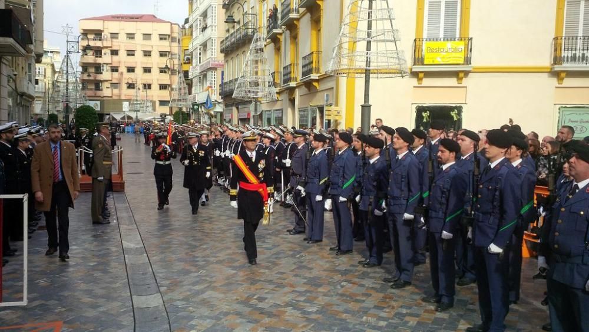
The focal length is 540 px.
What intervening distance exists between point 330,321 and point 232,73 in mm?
41864

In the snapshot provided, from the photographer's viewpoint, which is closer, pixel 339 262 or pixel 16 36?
pixel 339 262

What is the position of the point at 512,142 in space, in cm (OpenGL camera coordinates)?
(217, 23, -541)

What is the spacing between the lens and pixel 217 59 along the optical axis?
176ft

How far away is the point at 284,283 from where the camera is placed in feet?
23.8

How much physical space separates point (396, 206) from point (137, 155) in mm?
29478

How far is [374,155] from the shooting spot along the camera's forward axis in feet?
27.9

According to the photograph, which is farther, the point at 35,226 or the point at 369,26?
the point at 369,26

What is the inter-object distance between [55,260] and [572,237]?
707 centimetres

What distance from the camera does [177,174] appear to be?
22516 mm

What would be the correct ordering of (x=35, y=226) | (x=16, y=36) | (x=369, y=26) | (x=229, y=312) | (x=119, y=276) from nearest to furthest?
(x=229, y=312) → (x=119, y=276) → (x=35, y=226) → (x=369, y=26) → (x=16, y=36)

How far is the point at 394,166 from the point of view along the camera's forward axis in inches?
294

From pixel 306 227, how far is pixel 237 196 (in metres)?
2.31

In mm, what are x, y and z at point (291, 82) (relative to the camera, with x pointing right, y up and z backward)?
(-140, 4402, -28578)

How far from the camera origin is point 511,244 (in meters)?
5.79

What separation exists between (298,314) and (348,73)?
371 inches

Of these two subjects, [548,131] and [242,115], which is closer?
[548,131]

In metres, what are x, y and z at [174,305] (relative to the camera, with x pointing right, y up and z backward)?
(-1.42, -1.64, -6.42)

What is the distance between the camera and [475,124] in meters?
20.9

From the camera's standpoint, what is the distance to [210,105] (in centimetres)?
3055

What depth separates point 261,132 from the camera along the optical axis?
15.8m

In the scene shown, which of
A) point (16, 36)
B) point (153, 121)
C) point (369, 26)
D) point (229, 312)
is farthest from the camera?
point (153, 121)

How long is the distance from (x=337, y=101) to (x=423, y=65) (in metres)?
3.63
